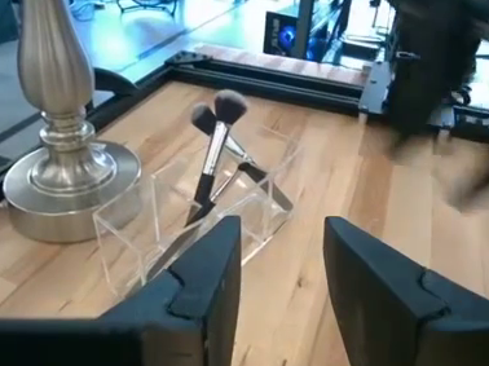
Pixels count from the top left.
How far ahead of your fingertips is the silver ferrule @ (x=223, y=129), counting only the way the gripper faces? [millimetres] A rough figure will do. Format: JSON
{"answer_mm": 242}
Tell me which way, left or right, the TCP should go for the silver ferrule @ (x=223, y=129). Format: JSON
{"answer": "left"}
